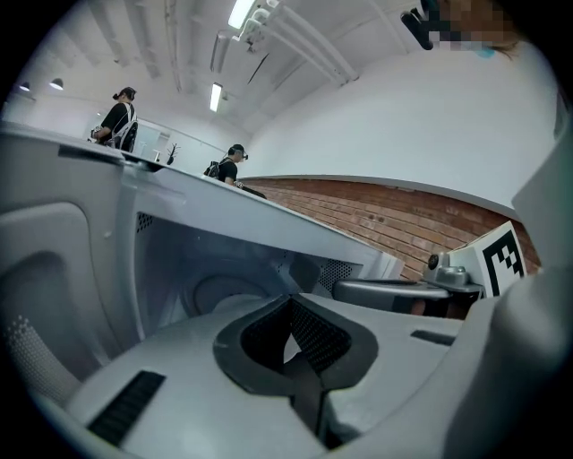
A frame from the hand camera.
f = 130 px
Prompt: From the camera, how far is point (365, 299) (millimetres)?
Response: 101 millimeters

Prompt: how far between point (406, 181) and point (177, 125)
Measure in millimetres.
Response: 4983 millimeters

Prompt: ok so point (344, 195) and point (198, 147), which one is further away from the camera in this shot
Response: point (198, 147)

Prompt: distance from camera to point (226, 114) (millimetres)?
Response: 2986 millimeters

Prompt: Which one is less deep in the scene, point (177, 125) or point (173, 253)?
Response: point (173, 253)

